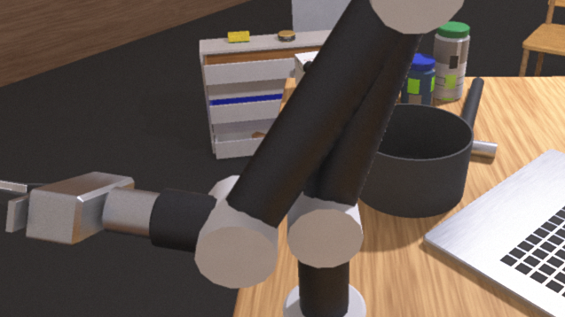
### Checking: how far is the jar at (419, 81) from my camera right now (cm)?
Looks like 96.5 cm.

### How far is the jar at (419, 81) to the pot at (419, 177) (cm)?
Around 34.0 cm, point to point.

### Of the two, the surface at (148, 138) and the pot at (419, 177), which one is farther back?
The surface at (148, 138) is more distant.

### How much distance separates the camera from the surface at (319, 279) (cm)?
I'd estimate 49.4 cm.

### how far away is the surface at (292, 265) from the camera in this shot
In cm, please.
Estimated at 65.2 cm.

